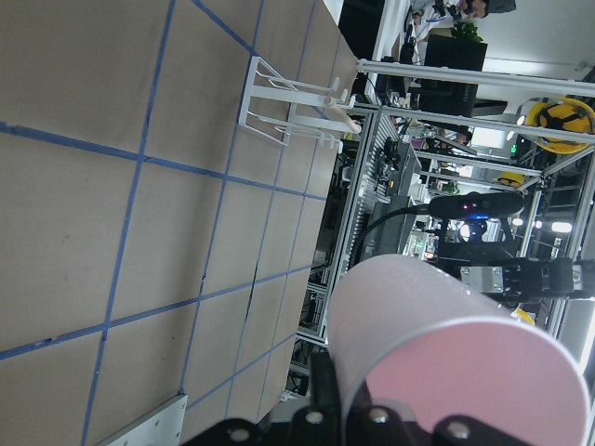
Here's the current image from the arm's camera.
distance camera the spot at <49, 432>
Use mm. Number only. 545
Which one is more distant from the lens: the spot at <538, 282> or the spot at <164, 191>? spot at <164, 191>
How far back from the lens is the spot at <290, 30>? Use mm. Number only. 930
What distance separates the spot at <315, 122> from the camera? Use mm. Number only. 984
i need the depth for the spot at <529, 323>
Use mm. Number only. 131
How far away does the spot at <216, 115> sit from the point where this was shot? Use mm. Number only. 737
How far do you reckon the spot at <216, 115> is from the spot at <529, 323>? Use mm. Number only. 678
